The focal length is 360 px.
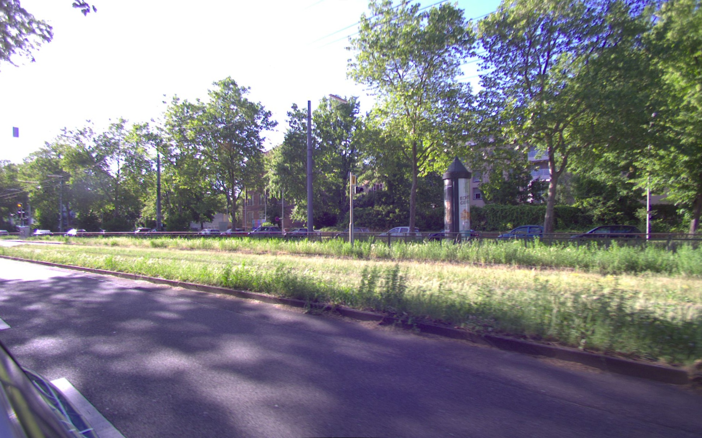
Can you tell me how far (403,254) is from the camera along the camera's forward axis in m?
13.0

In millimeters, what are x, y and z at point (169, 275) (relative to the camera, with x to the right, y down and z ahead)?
(-4492, 1442, 9311)

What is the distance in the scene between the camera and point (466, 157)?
101 ft

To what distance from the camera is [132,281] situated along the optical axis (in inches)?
374

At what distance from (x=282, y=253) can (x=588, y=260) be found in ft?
37.3

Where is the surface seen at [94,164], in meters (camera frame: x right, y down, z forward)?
(-34.82, -7.20, 50.52)

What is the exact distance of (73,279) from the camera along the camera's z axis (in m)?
10.2

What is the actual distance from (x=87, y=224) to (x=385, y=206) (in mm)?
48671

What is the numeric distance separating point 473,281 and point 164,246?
66.6ft

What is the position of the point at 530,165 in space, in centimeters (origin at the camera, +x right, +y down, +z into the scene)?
(1125, -309, 2217)

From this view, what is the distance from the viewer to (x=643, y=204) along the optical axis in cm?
3298

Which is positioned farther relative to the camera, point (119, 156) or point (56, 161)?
point (56, 161)

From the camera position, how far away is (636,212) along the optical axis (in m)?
35.6

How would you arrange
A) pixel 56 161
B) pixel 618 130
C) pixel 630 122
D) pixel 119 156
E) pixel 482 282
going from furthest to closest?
pixel 56 161, pixel 119 156, pixel 618 130, pixel 630 122, pixel 482 282

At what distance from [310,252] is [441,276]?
7.95m

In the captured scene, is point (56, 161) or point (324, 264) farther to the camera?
point (56, 161)

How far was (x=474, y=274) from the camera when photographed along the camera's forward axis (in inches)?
354

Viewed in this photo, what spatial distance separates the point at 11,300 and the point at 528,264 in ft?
40.8

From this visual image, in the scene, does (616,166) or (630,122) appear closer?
(630,122)

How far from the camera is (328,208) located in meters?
55.7

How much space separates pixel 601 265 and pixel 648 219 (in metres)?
27.7

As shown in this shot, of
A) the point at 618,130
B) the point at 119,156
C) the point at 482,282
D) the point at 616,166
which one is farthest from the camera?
the point at 119,156

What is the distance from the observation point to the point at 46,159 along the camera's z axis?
64.7m
